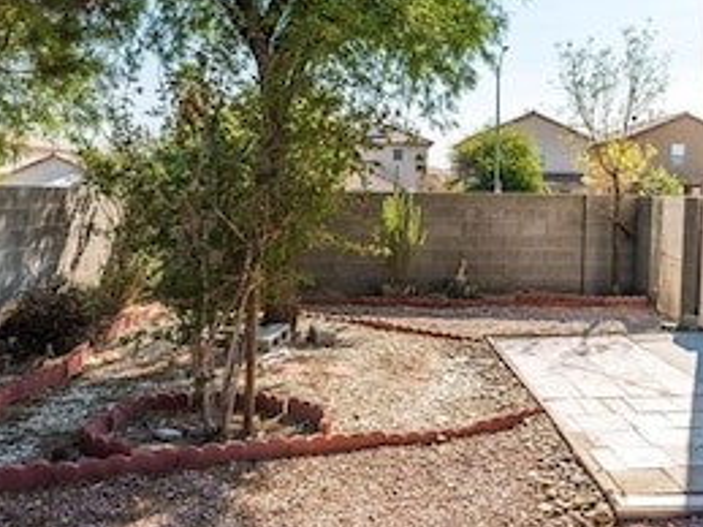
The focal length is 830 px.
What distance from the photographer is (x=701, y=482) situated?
462cm

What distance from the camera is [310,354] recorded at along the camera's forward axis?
8289 millimetres

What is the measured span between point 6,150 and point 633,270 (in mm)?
8866

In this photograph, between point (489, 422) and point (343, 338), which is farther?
point (343, 338)

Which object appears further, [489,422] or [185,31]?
[185,31]

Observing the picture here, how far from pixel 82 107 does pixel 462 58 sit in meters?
3.76

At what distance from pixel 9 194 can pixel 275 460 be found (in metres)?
4.83

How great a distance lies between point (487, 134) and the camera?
3043 cm

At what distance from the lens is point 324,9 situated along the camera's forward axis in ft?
21.7

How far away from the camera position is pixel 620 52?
74.2 feet

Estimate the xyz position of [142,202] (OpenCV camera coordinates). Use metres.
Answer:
(-1.35, -0.41, 5.48)

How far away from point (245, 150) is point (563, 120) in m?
20.3

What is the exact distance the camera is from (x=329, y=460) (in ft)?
17.0

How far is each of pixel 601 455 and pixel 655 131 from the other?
132 feet

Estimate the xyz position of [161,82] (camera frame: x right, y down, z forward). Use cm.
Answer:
(-131, -127, 583)

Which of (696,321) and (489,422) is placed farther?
(696,321)

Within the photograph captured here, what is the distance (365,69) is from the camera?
632cm

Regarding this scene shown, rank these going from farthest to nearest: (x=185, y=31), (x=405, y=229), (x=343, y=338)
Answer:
(x=405, y=229) → (x=343, y=338) → (x=185, y=31)

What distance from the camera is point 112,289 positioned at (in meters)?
9.43

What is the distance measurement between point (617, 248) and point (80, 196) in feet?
25.4

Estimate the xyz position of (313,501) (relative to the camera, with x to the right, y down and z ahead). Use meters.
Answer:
(-0.19, 1.27, 4.54)

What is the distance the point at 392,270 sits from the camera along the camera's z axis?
12.1m

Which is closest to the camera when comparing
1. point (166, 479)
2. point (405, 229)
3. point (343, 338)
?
point (166, 479)
